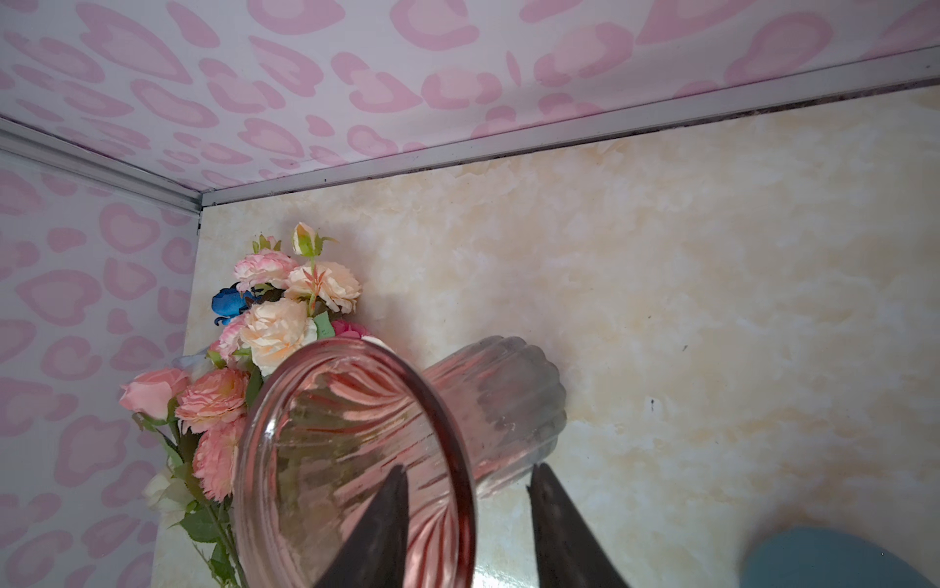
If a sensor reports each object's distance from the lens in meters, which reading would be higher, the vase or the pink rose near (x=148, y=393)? the pink rose
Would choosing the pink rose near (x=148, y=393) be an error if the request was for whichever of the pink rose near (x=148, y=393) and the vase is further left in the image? no
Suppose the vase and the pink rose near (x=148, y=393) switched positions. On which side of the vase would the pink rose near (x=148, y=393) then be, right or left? right
